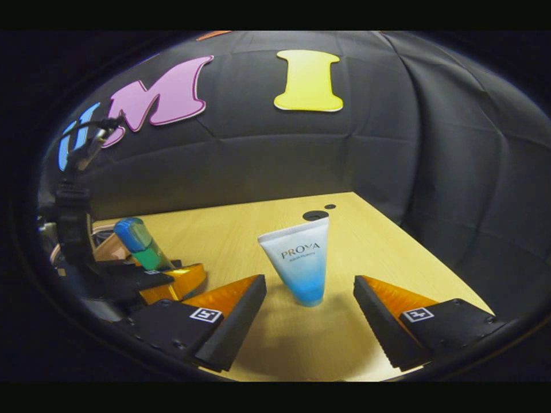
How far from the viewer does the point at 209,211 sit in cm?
48.1

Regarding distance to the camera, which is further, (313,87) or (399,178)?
(399,178)

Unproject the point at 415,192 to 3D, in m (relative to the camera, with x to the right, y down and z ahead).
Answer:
(0.475, -0.060, 0.492)

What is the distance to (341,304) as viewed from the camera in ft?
0.54

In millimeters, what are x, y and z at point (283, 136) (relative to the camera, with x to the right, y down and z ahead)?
(13, -189, 406)

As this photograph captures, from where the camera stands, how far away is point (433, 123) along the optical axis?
1.170 feet

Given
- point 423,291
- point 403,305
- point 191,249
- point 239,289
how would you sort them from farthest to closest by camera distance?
point 191,249, point 423,291, point 239,289, point 403,305

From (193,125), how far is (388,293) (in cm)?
48.1

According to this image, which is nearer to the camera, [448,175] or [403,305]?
[403,305]

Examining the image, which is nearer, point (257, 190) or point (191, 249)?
point (191, 249)

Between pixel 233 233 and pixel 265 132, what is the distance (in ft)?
0.87

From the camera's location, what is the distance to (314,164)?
45.1 centimetres

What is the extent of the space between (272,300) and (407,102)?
66.1 centimetres

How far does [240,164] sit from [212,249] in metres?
0.24

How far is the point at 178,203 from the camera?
1.581 ft

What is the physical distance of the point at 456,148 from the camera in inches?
12.59

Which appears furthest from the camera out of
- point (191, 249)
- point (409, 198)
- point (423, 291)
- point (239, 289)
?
point (409, 198)

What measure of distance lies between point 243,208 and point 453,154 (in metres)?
0.65

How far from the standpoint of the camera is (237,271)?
25.0 cm

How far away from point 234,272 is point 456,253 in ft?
2.26

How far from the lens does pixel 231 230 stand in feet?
1.22

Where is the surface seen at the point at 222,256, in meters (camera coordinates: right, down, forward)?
(-0.090, 0.093, 0.288)

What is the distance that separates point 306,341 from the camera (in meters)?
0.13
